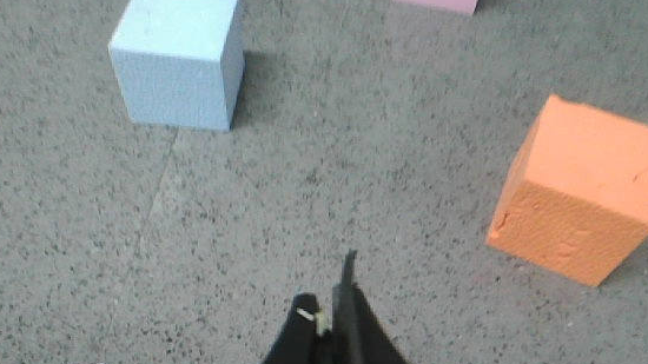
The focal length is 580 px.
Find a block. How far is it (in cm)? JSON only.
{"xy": [577, 209], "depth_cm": 25.2}
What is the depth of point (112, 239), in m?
0.294
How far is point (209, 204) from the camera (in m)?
0.309
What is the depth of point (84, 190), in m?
0.312
